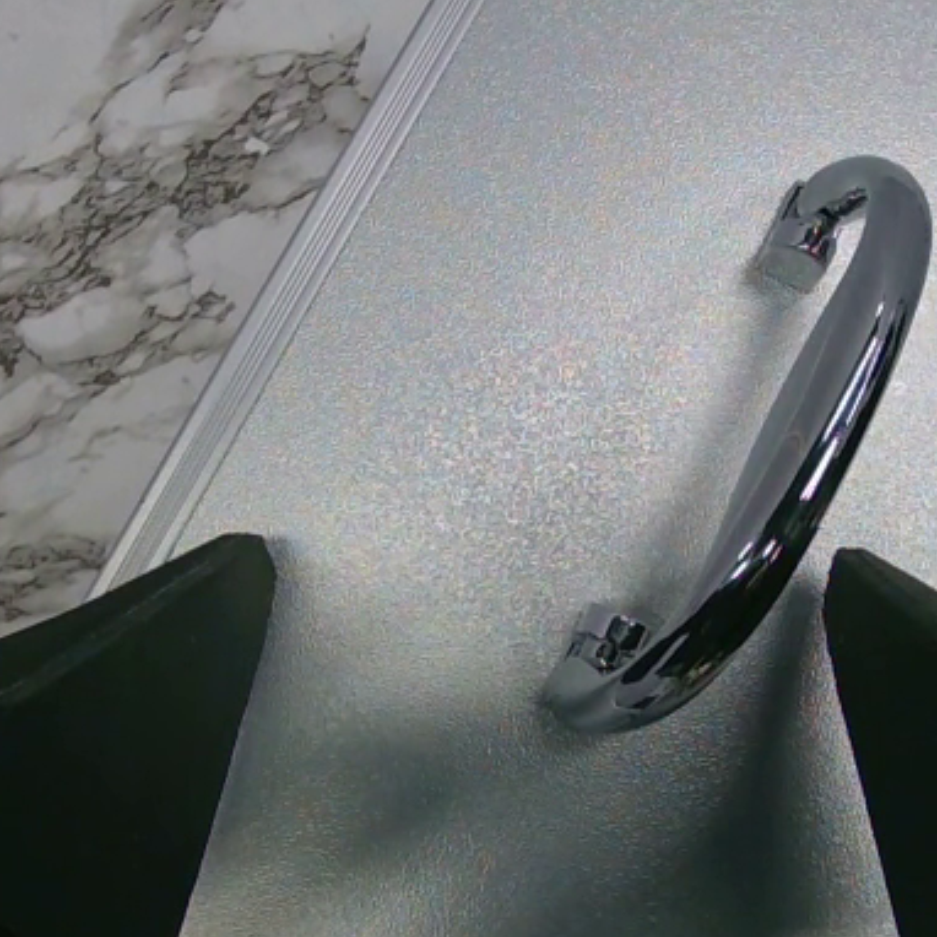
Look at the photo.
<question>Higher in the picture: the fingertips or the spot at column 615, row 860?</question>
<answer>the fingertips</answer>
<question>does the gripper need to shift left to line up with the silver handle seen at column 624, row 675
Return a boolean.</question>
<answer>false</answer>
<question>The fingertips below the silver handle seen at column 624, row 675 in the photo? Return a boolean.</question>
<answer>false</answer>
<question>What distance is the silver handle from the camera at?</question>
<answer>about 0.123 metres</answer>
